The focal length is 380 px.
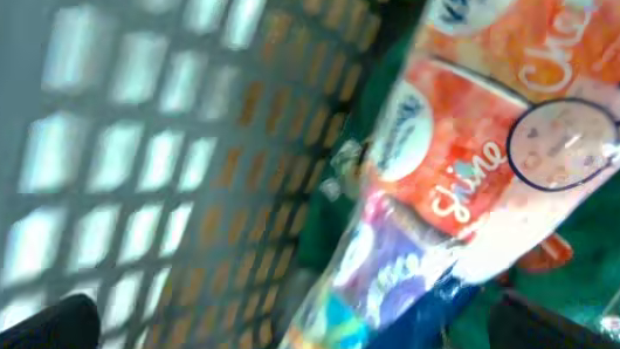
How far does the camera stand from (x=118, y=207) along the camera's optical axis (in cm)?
15.8

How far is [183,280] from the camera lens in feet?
0.671

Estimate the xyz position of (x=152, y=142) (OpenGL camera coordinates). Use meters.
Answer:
(-0.067, 0.014, -0.160)

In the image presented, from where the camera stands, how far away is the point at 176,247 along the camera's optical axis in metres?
0.192

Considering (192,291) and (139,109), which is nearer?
(139,109)

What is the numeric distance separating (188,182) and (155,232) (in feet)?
0.093

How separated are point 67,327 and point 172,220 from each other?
4.52 inches

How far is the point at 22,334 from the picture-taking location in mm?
64

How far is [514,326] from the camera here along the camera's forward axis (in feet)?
0.262

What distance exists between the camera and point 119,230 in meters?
0.163

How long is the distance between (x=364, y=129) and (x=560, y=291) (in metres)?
0.129

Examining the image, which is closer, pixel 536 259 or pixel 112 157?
pixel 112 157

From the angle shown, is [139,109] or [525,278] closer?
[139,109]

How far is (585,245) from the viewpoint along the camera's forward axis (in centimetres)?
17.3

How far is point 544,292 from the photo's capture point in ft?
0.582

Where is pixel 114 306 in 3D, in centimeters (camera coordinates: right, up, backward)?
(-9.1, -6.1, -17.4)

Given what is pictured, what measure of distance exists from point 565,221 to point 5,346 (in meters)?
0.209
